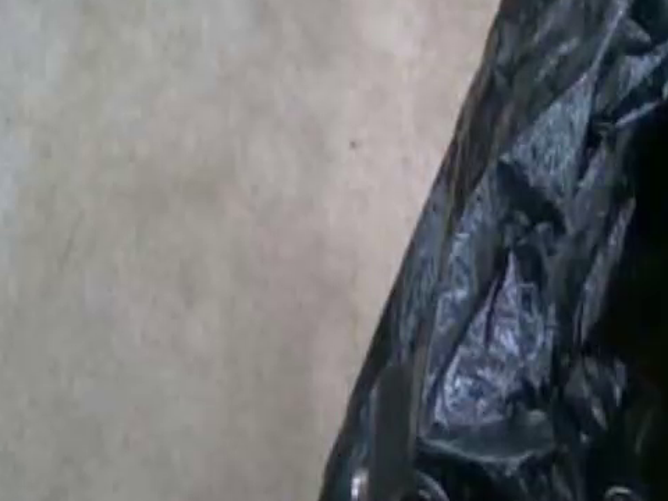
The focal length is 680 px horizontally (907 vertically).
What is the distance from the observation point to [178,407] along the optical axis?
1.472 ft

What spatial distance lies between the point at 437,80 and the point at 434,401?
52.2 cm

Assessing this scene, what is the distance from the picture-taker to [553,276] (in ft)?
0.347

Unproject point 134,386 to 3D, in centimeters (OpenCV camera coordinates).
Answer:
(-12.6, 6.6, 45.2)

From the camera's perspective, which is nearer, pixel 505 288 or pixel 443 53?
pixel 505 288

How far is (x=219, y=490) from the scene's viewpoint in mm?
430

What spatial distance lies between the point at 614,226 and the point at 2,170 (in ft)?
1.563

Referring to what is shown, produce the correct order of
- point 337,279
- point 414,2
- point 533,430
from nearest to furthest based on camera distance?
1. point 533,430
2. point 337,279
3. point 414,2

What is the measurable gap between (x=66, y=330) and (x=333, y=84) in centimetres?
25.2

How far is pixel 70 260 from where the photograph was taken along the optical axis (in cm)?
48.2

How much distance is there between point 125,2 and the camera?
581 millimetres

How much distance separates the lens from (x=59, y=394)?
443mm

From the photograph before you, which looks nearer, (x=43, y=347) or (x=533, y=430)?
(x=533, y=430)

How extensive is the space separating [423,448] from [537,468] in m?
0.017

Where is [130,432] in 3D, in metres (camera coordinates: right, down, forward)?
(-0.126, 0.086, 0.438)

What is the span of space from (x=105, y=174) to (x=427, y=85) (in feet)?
0.869

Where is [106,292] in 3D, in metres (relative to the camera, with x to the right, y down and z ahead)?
(-0.149, 0.022, 0.476)

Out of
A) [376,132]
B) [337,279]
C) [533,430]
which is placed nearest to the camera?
[533,430]

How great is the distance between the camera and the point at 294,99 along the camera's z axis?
1.859ft

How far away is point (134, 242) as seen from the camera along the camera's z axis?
1.620 ft

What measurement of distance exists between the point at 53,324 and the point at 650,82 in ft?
1.386

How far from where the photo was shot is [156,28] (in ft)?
1.887

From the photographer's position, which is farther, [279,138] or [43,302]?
[279,138]
